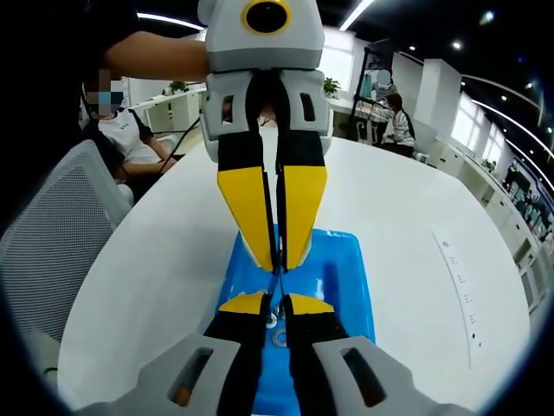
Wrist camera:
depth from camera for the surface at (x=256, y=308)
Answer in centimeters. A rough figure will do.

9 cm.

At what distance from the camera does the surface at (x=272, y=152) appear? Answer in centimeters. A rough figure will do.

44 cm.

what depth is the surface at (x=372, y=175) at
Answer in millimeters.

418 mm.

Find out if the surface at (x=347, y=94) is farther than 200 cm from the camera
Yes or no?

Yes.

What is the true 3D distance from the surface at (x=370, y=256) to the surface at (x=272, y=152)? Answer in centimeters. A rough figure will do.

33 cm.

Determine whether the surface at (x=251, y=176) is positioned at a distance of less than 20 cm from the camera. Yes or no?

Yes.

